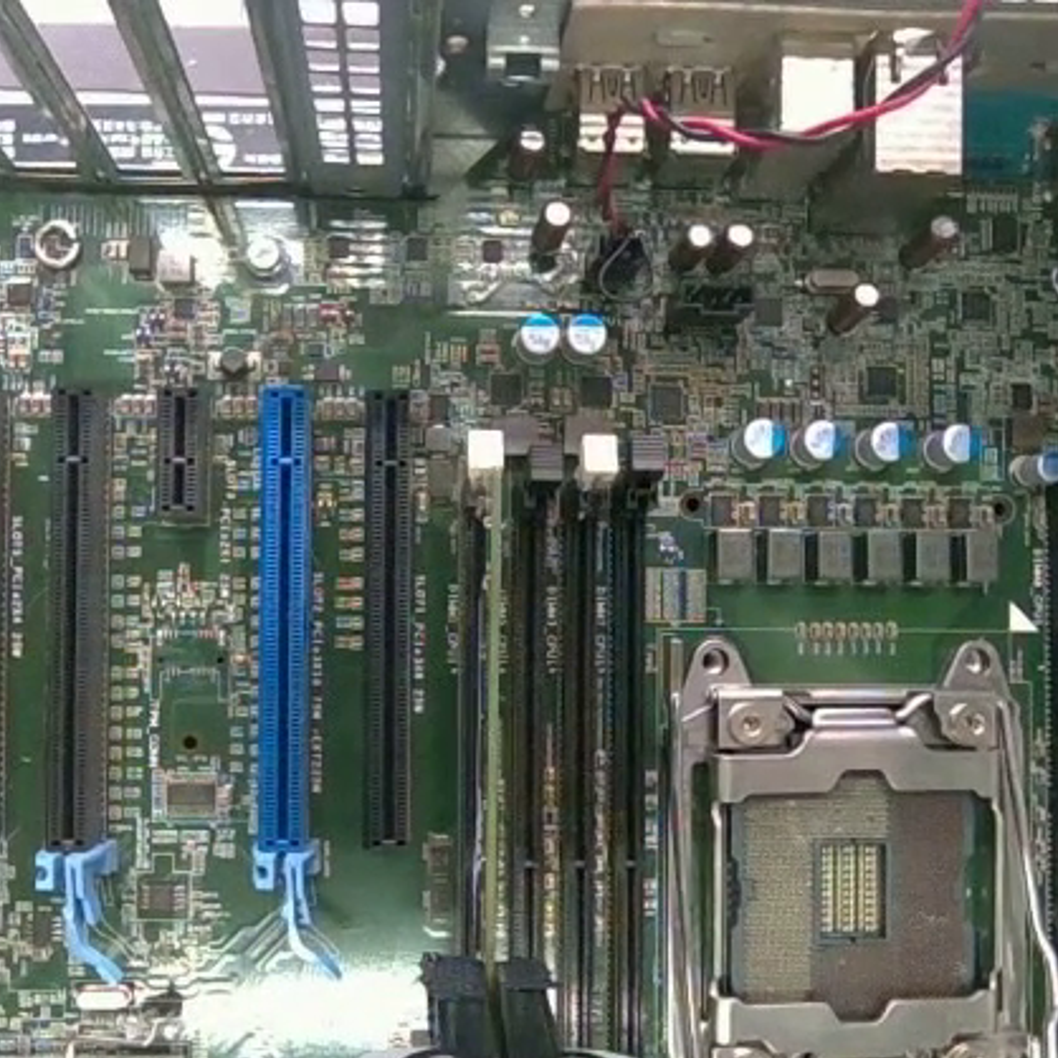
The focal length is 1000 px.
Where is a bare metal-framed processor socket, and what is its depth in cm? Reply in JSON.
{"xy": [851, 874], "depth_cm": 20.4}
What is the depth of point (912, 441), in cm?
20.6
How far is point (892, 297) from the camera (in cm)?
21.1
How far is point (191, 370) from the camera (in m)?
0.20
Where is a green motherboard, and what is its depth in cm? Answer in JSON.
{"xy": [846, 332], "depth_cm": 20.9}
